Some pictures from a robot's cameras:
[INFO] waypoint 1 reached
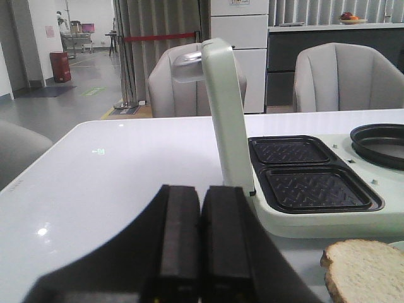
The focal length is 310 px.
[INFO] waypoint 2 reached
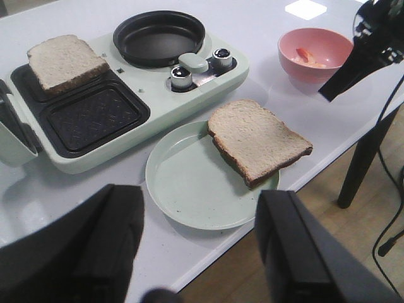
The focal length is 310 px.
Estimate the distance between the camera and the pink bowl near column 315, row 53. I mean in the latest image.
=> About 61 cm
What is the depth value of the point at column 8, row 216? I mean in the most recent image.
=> About 41 cm
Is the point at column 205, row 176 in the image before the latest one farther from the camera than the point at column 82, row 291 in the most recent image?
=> Yes
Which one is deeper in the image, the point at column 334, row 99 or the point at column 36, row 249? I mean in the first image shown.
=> The point at column 334, row 99
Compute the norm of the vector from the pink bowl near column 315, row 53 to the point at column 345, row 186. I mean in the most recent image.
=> About 71 cm
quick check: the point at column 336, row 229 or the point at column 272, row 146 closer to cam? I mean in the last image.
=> The point at column 272, row 146
